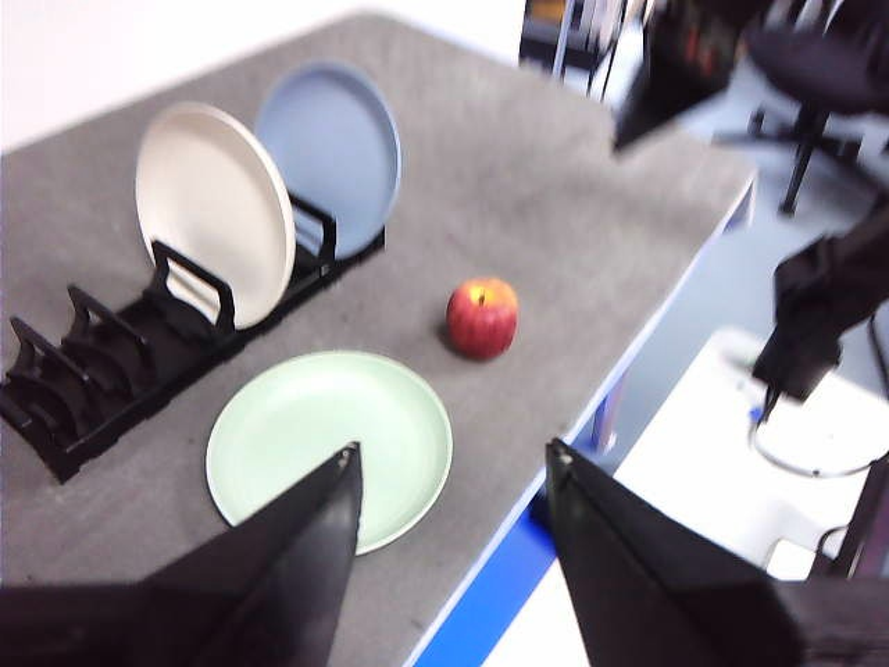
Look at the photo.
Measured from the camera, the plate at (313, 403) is 57.2 centimeters away.
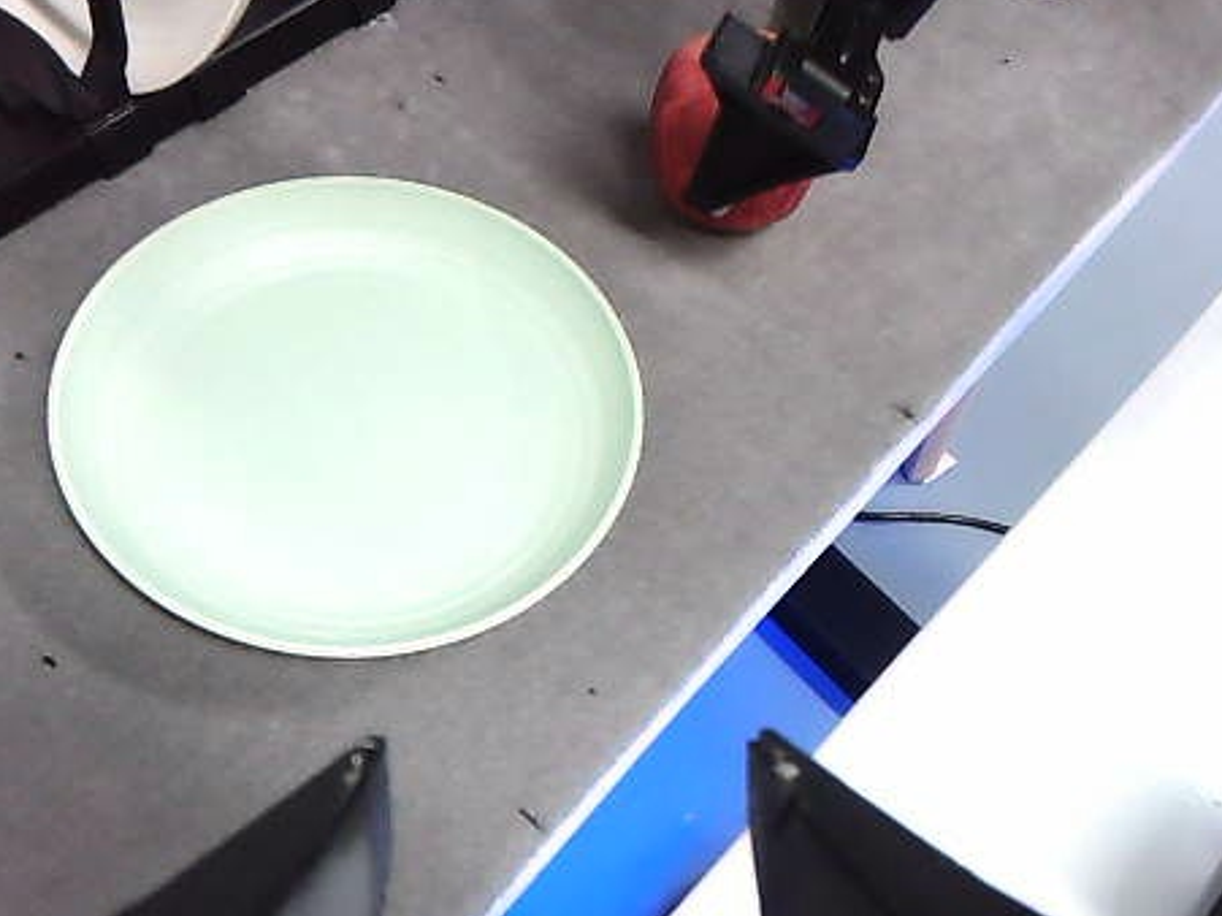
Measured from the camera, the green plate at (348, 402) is 44.2 centimeters away.
